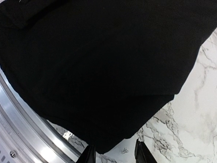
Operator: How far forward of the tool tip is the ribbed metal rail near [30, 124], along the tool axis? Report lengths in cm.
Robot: 3.0 cm
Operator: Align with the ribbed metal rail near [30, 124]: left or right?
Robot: left
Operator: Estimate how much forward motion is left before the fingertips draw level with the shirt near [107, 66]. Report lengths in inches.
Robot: 2.2 in
